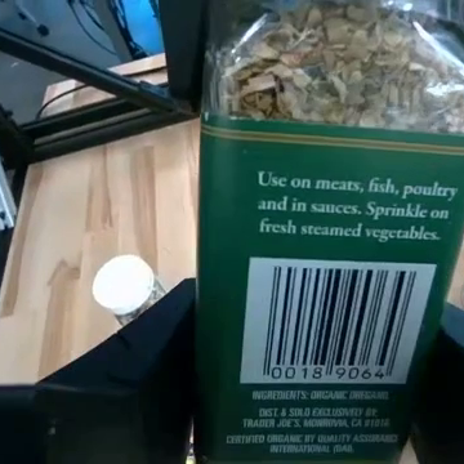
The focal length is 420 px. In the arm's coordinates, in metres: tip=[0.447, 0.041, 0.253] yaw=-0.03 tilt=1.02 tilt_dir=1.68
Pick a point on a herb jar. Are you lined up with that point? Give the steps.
Herb jar: at (346, 221)
Spot straight below the gripper: (300, 300)
Error right in the image ≈ 0.013 m
Error up in the image ≈ -0.013 m, ignoring height (the point only appears above the landing spot because of the viewpoint)
Image right, in the arm's axes = (cos(yaw), sin(yaw)) = (cos(-0.03), sin(-0.03)) = (1.000, -0.030)
Image up, in the arm's axes = (-sin(yaw), cos(yaw)) = (0.030, 1.000)
Move = error right × image right + error up × image up = 0.013 × (1.000, -0.030) + (-0.013) × (0.030, 1.000) = (0.013, -0.013) m
Target = tip + move = (0.447, 0.041) + (0.013, -0.013) = (0.460, 0.028) m
Distance to move = √(0.013² + (-0.013)²) = 0.018 m
Lined up (within 0.02 m)? 0.018 < 0.02, so yes
